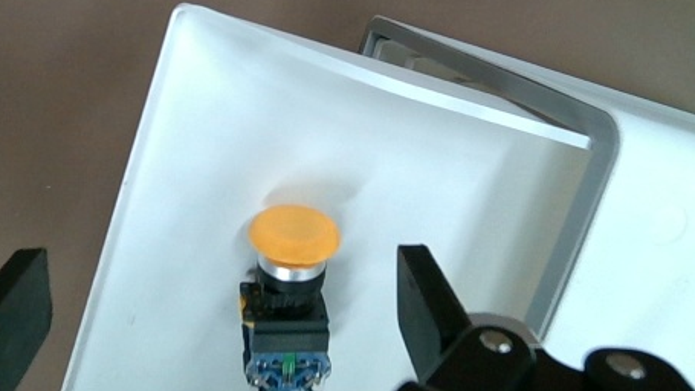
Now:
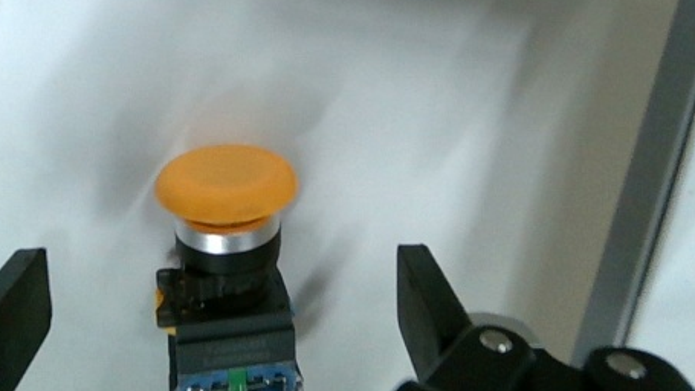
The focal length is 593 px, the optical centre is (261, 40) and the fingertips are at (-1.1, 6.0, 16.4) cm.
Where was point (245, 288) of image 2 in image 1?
[300, 303]
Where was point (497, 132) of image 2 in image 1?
[479, 209]
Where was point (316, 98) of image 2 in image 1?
[357, 180]
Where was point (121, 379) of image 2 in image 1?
[209, 349]
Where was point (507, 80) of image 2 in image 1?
[491, 175]
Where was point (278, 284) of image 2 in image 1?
[320, 302]
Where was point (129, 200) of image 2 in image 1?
[226, 235]
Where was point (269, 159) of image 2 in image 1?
[322, 222]
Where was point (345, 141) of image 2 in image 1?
[373, 210]
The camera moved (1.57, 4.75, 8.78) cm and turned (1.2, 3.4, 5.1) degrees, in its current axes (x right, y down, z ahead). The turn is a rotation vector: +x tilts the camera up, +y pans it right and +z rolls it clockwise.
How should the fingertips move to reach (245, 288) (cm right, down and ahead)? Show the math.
Match in image 1: (300, 303)
Lens distortion: small
Without the rotation = (300, 303) rotated by (-1.2, -3.4, -5.1) degrees = (289, 314)
Parallax in x = 289 - 245 = 44 px
Pixels from centre = 289 - 261 = 28 px
Depth = (focal length * move right - pixels from centre * move ahead) / parallax = (593 * 1.57 - 28 * 8.78) / 44 = (931.01 - 245.84) / 44 = 685.17 / 44 = 15.6 cm
Right of the camera = (x - centre x) * depth / focal length = (245 - 261) * 15.6 / 593 = -0.4 cm
Down from the camera = (y - centre y) * depth / focal length = (288 - 40) * 15.6 / 593 = 6.5 cm
Offset = (right, down, depth) - fingertips = (-0.4, 6.5, 15.6) - (-1.1, 6.0, 16.4) = (0.7, 0.5, -0.8) cm
Between the fingers? yes
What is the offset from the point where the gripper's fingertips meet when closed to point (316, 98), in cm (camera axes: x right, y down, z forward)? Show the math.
Match in image 1: (357, 180)
Lens distortion: small
Without the rotation = (357, 180) rotated by (-1.2, -3.4, -5.1) degrees = (334, 184)
Parallax in y = 184 - 98 = 86 px
Pixels from centre = 184 - 40 = 144 px
Depth = (focal length * move down - pixels from centre * move ahead) / parallax = (593 * 4.75 - 144 * 8.78) / 86 = (2816.75 - 1264.32) / 86 = 1552.43 / 86 = 18.1 cm
Right of the camera = (x - centre x) * depth / focal length = (316 - 261) * 18.1 / 593 = 1.7 cm
Down from the camera = (y - centre y) * depth / focal length = (98 - 40) * 18.1 / 593 = 1.8 cm
Offset = (right, down, depth) - fingertips = (1.7, 1.8, 18.1) - (-1.1, 6.0, 16.4) = (2.8, -4.2, 1.7) cm
Between the fingers? no
